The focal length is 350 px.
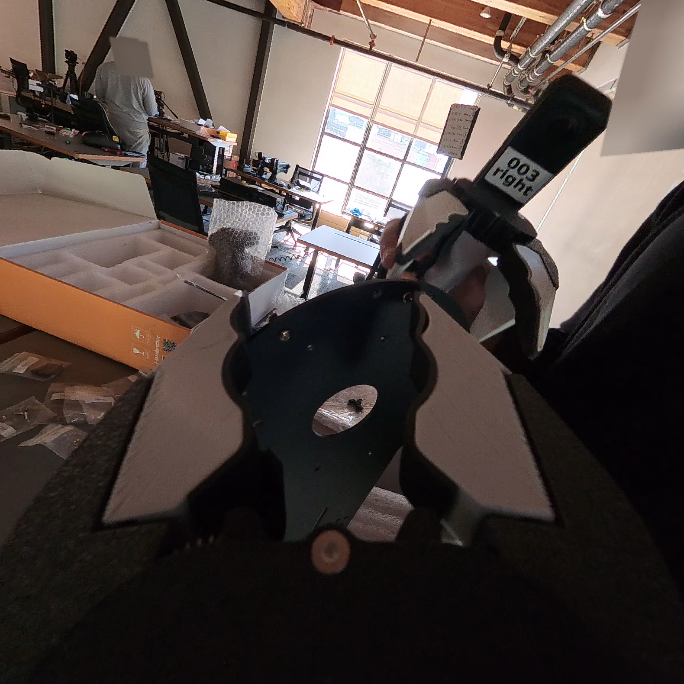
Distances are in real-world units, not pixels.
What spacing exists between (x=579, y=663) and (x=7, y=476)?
414 millimetres

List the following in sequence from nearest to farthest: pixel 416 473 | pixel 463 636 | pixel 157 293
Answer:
pixel 463 636 → pixel 416 473 → pixel 157 293

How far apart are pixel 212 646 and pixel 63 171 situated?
0.955 metres

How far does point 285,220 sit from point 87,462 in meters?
2.994

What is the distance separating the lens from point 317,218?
4574 millimetres

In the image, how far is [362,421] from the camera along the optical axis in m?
0.200

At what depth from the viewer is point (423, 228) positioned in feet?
0.592

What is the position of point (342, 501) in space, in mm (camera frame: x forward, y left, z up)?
(231, 0, -102)

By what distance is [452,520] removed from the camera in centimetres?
7.0

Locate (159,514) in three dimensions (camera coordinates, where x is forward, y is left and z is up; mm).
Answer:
(61, 31, -30)

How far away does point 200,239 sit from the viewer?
69.6cm

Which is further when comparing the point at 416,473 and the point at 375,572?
the point at 416,473

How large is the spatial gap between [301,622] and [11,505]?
36.7 cm

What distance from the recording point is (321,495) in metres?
0.219

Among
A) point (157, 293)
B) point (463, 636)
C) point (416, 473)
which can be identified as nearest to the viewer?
point (463, 636)

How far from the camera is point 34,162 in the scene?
27.81 inches

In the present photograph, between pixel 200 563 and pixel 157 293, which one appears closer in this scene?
pixel 200 563

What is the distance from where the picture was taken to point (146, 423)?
0.077m

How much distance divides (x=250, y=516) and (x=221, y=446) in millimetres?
17

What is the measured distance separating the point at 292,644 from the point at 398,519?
1.247 ft

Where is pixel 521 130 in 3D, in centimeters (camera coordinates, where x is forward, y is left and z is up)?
(23.3, -12.3, 14.5)

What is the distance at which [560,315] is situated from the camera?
3104 mm
